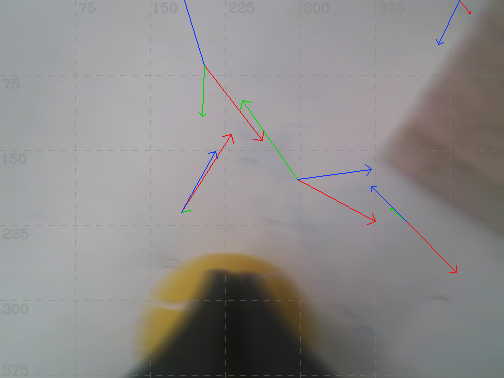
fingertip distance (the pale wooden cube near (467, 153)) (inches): 3
